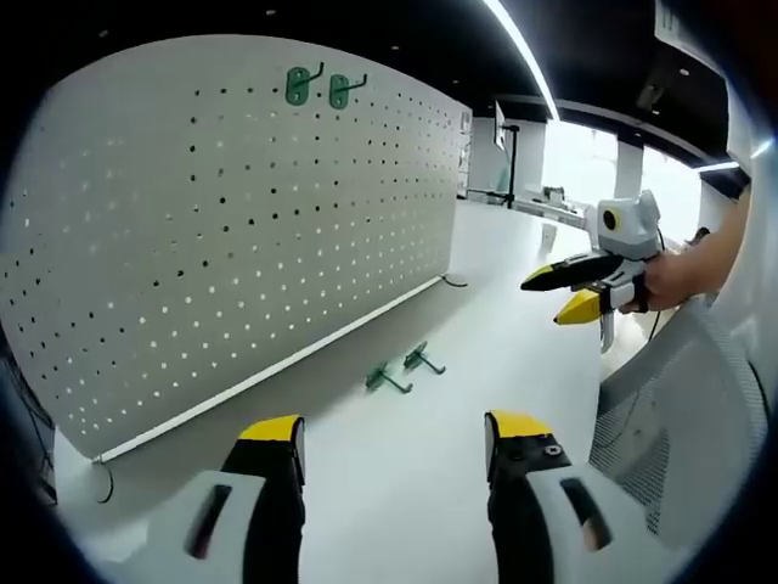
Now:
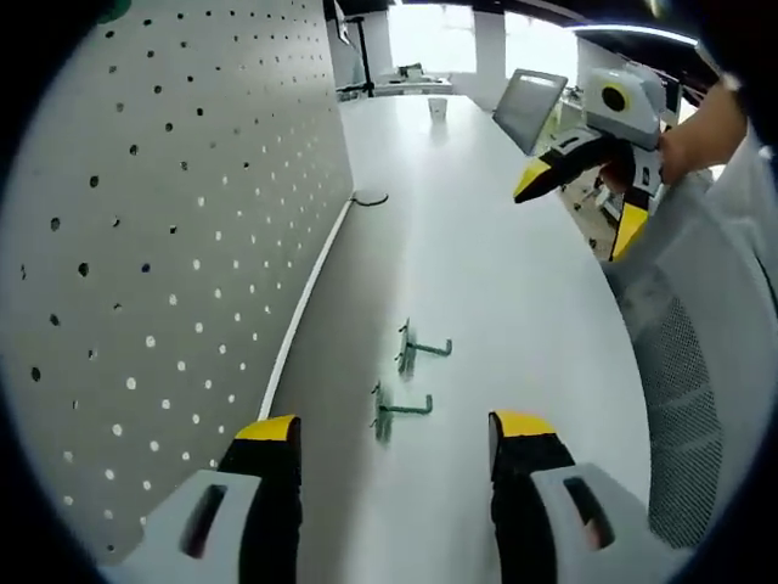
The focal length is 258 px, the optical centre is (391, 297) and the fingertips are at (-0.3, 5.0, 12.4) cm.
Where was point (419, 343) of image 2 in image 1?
[426, 359]
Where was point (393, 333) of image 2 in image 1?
[414, 345]
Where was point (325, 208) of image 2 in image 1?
[411, 273]
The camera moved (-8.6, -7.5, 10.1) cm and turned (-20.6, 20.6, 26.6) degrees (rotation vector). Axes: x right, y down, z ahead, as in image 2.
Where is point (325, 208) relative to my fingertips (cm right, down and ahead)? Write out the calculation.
Match in image 1: (411, 273)
Lens distortion: too large to triangulate
Depth by eye: about 28.8 cm
Right of the camera: about -8.0 cm
Down from the camera: about -10.6 cm
From the fingertips = (right, down, depth) - fingertips = (-8.0, -10.6, 28.8) - (-0.3, 5.0, 12.4) = (-7.7, -15.6, 16.4) cm
If I closed now, would that point be between the fingertips? no
